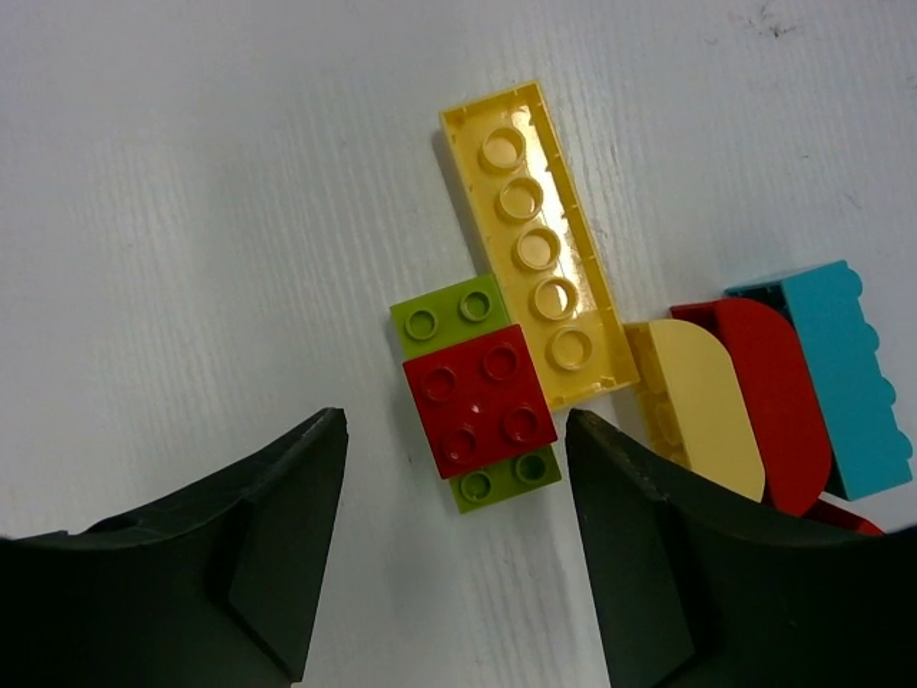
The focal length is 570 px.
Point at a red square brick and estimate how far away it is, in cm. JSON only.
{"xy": [476, 400], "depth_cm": 13.8}
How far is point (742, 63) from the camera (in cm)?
17.8
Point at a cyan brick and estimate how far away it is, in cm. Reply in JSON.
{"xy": [844, 379], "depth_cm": 14.8}
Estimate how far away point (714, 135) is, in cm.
17.8
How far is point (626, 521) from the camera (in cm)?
9.4
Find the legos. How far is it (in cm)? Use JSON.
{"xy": [538, 274], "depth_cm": 17.0}
